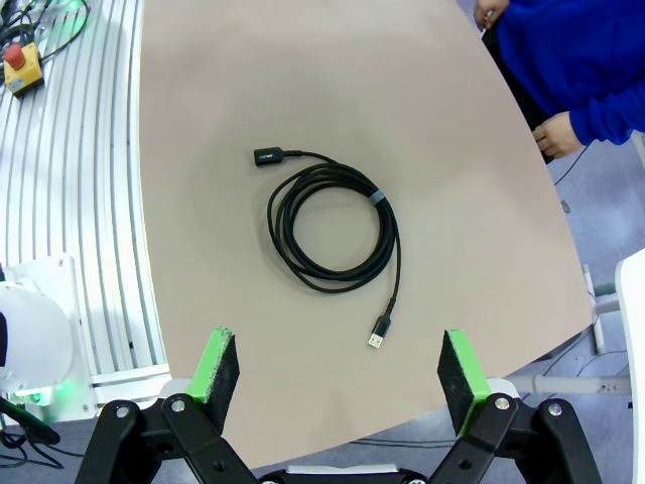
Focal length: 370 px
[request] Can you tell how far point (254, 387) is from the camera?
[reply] about 13.6 in
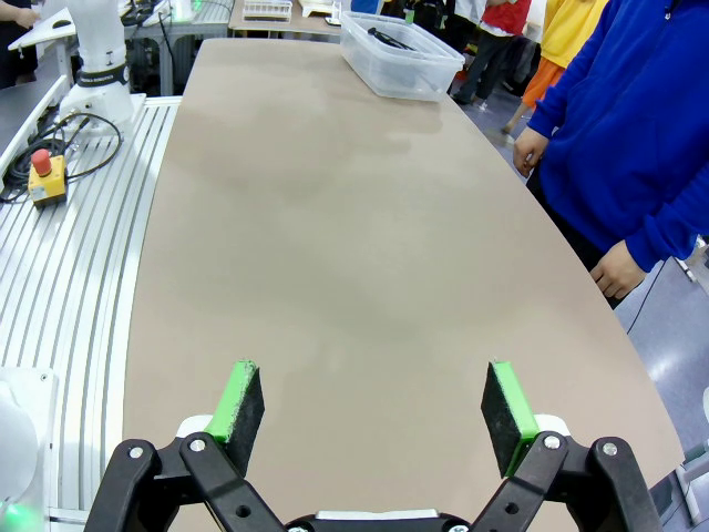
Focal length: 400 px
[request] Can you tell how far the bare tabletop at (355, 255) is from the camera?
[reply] about 18.3 in
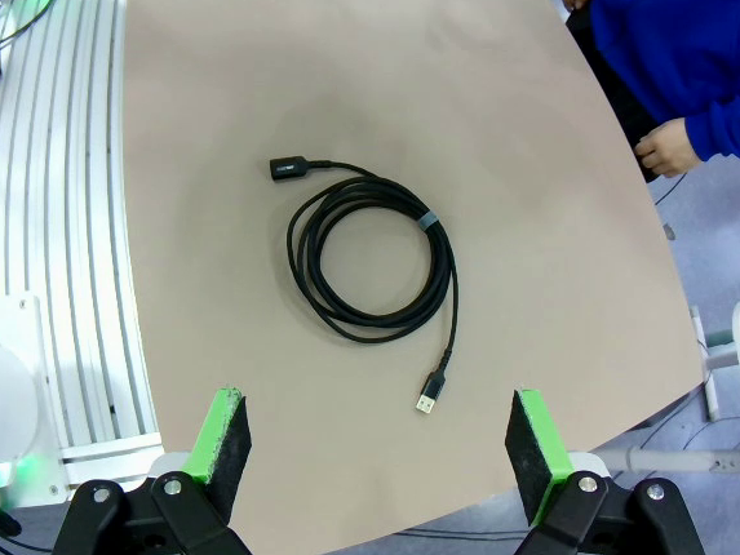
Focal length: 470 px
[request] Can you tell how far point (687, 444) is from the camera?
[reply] about 56.4 in
